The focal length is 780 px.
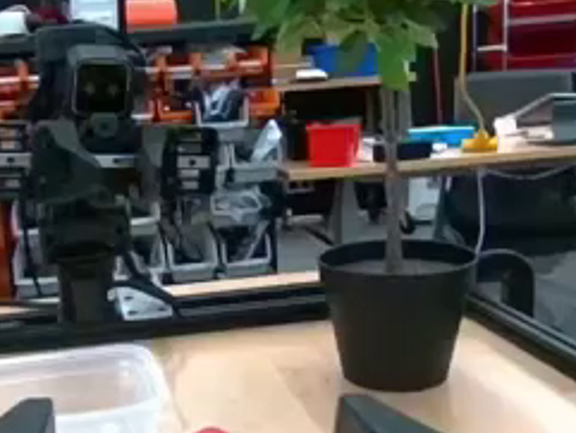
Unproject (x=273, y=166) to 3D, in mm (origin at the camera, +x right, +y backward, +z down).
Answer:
(-54, -2370, -146)

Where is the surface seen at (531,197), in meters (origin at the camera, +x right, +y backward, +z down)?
(0.818, -2.943, -0.055)

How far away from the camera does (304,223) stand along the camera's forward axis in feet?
10.816

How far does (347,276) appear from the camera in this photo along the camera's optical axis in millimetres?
594

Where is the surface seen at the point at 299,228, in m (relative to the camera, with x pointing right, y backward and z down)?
(0.034, -3.300, 0.054)

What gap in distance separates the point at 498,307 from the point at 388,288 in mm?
214

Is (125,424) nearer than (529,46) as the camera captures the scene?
Yes

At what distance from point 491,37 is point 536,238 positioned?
1.579m

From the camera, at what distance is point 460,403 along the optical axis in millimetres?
596

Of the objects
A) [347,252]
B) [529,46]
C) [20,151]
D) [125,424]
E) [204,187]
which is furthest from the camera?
[529,46]

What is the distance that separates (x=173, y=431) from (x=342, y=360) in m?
0.155

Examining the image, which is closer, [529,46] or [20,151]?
[20,151]

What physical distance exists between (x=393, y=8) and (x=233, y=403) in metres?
0.302

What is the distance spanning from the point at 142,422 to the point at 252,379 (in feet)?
0.590

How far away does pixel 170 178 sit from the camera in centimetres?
60.0

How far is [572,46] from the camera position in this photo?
14.018 ft

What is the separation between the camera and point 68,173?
0.548m

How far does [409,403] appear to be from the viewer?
0.596m

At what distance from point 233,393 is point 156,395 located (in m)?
0.141

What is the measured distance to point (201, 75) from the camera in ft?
7.544

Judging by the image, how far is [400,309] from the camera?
588 mm

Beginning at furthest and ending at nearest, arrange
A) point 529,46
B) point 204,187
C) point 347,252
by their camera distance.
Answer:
point 529,46 → point 347,252 → point 204,187

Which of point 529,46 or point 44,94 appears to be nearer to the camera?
point 44,94
